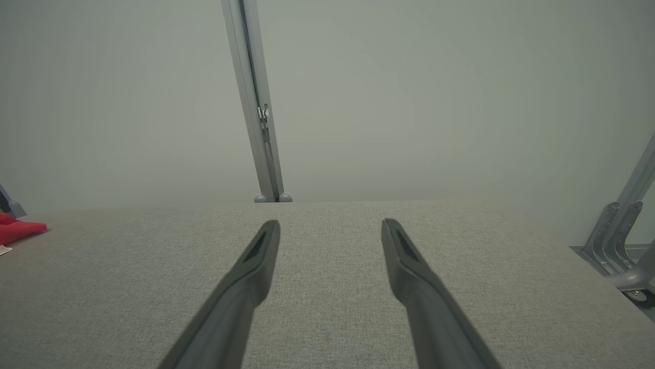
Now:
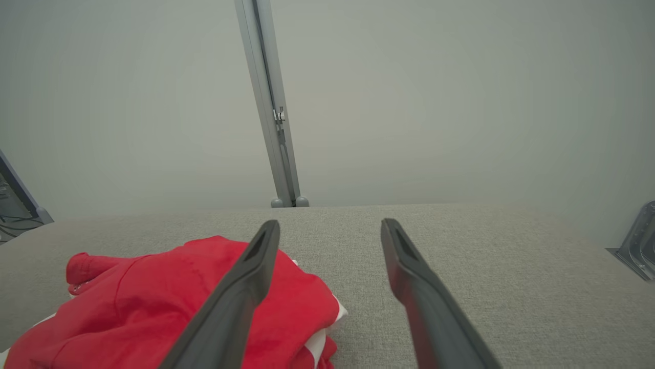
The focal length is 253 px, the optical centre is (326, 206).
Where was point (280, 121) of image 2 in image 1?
[265, 119]
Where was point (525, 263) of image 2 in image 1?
[489, 253]
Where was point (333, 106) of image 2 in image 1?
[317, 106]
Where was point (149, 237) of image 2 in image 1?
[129, 229]
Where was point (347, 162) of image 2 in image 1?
[330, 161]
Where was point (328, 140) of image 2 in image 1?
[311, 139]
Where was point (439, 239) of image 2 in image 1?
[412, 232]
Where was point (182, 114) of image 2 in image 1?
[165, 109]
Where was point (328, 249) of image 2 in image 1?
[308, 241]
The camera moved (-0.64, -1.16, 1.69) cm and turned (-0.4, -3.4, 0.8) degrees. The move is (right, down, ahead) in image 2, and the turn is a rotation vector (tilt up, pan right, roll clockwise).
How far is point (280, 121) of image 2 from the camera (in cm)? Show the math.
Same point in image 1: (265, 119)
Lens distortion: small
Without the rotation = (265, 119) rotated by (0.4, 3.4, -0.8) degrees = (279, 119)
Shift in y = 119 − 121 = -2 px, too small to triangulate
Estimated depth ≈ 67.1 cm
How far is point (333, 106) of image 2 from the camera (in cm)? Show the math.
Same point in image 1: (317, 106)
Lens distortion: small
Without the rotation = (317, 106) rotated by (0.4, 3.4, -0.8) degrees = (331, 104)
Shift in x = 331 − 333 = -2 px, too small to triangulate
Estimated depth ≈ 63.2 cm
